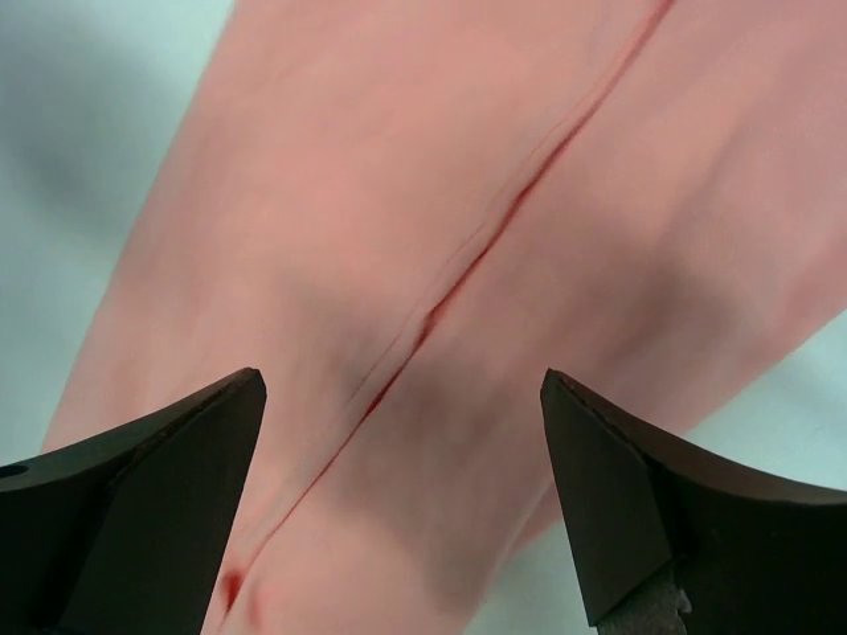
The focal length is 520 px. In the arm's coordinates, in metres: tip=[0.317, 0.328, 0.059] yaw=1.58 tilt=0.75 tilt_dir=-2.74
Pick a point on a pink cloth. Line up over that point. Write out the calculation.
Pink cloth: at (418, 211)
Where the gripper would land: (447, 347)
Gap right in the picture ~ -0.011 m
Gap up in the picture ~ 0.049 m
Picture right, in the arm's axes = (cos(yaw), sin(yaw)) = (cos(1.58), sin(1.58)) = (-0.009, 1.000)
Picture up, in the arm's axes = (-sin(yaw), cos(yaw)) = (-1.000, -0.009)
Move = gap right * picture right + gap up * picture up = -0.011 * (-0.009, 1.000) + 0.049 * (-1.000, -0.009) = (-0.049, -0.011) m
Target = tip + move = (0.317, 0.328) + (-0.049, -0.011) = (0.268, 0.317) m
Distance to move = sqrt((-0.049)**2 + (-0.011)**2) = 0.050 m
Lined up already (within 0.02 m)? 0.050 >= 0.02, so no
